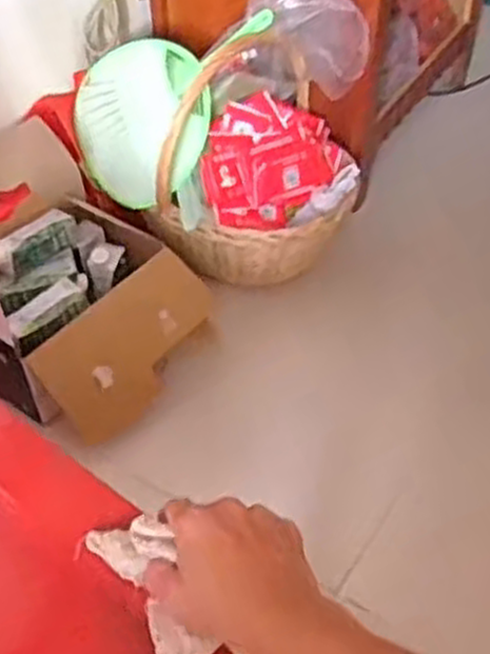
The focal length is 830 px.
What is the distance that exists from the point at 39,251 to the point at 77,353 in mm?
170

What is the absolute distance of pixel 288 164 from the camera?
4.127ft

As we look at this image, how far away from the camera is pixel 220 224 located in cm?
124.7

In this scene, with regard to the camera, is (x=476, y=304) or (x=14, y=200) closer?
(x=14, y=200)

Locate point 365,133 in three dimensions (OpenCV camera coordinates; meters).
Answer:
(0.196, -0.317, 1.404)

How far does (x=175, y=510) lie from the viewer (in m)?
0.52

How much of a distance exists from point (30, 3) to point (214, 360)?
0.60m

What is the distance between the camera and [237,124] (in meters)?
1.30

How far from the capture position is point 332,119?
1400mm

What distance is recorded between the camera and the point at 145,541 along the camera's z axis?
51.7 centimetres

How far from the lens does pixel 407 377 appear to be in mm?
1319

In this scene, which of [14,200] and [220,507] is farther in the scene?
[14,200]

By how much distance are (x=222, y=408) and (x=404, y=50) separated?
730mm

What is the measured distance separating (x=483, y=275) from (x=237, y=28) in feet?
1.99

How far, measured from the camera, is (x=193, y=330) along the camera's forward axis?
3.989ft

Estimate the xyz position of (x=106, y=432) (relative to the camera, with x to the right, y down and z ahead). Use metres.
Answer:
(-0.193, 0.147, 1.142)

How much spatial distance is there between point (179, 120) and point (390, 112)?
1.661 ft

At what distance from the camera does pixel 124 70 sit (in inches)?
52.84

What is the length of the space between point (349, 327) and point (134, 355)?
37.6 centimetres

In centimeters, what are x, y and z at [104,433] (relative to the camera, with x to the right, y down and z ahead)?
(-19.6, 14.9, 114.0)

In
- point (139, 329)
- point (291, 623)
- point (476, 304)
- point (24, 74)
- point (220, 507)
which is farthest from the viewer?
point (476, 304)

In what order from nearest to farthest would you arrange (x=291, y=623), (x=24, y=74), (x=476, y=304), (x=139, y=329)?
1. (x=291, y=623)
2. (x=139, y=329)
3. (x=24, y=74)
4. (x=476, y=304)
